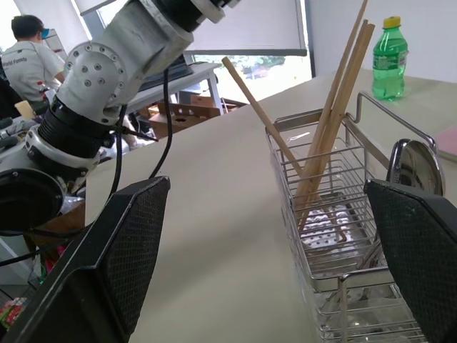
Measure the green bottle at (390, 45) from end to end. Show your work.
Real span ~ 16.5 cm
Edge pixels: (389, 99), (391, 17)
Span in the image = sqrt((391 - 389)**2 + (99 - 17)**2) = 82 px
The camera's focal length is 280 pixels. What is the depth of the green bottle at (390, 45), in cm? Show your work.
Depth = focal length * real span / span in the image = 280 * 16.5 / 82 = 56.3 cm
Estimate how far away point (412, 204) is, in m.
0.074
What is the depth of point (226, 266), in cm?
34.9
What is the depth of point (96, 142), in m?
0.275
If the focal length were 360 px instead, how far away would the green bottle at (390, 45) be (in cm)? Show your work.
Depth = focal length * real span / span in the image = 360 * 16.5 / 82 = 72.4 cm
